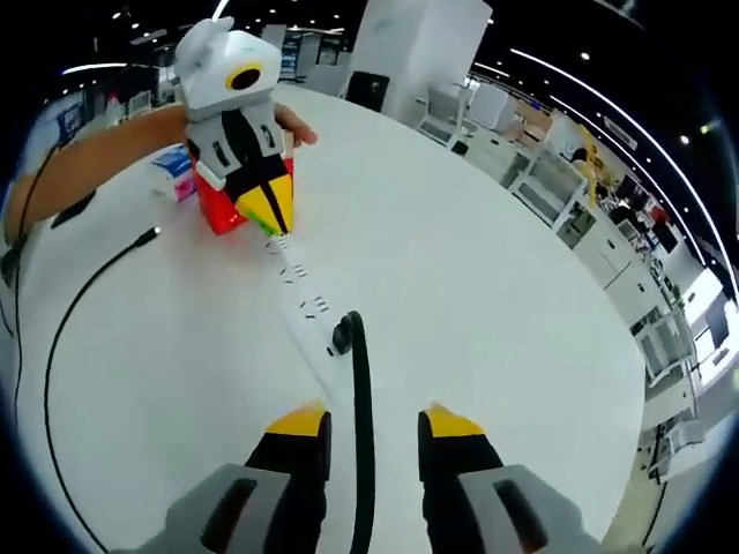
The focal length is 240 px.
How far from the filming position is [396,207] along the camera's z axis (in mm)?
331

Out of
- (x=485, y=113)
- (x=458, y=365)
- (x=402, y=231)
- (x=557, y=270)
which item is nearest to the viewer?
(x=458, y=365)

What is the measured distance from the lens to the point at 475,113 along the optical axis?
146.9 cm

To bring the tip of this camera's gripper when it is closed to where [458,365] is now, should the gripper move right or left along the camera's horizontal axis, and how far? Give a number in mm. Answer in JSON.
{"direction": "right", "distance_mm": 68}

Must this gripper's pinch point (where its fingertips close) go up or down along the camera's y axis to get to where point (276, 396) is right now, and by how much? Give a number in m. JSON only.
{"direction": "down", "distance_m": 0.021}

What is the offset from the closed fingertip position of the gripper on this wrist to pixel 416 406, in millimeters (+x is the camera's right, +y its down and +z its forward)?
(24, 36, 48)

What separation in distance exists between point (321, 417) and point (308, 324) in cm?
11.3

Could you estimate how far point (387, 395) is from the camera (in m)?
0.177

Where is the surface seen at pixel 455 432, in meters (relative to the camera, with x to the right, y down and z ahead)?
(0.033, 0.055, 0.080)

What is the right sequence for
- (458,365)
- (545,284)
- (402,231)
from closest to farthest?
(458,365) < (402,231) < (545,284)

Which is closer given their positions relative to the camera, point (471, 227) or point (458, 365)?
point (458, 365)

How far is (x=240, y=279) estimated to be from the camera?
20.5 centimetres

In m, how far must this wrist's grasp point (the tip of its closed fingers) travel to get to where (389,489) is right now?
0.087

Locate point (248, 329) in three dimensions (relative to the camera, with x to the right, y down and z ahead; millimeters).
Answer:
(-101, 32, 180)

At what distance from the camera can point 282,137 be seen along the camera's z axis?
17.2cm

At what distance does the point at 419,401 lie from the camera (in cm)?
17.9

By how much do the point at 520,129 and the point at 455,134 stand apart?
0.675 meters

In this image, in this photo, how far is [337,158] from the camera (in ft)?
1.290

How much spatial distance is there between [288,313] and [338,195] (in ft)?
0.636

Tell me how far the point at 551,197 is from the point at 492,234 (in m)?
1.525

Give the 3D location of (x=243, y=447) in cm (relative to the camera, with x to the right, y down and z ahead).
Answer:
(-9.0, 10.9, 12.7)

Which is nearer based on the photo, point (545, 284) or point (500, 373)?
point (500, 373)

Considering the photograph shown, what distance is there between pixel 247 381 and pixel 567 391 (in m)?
0.346

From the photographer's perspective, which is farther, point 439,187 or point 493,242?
point 439,187

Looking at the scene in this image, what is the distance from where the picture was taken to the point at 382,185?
1.194 feet

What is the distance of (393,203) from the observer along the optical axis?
0.335 metres

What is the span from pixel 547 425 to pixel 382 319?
218 mm
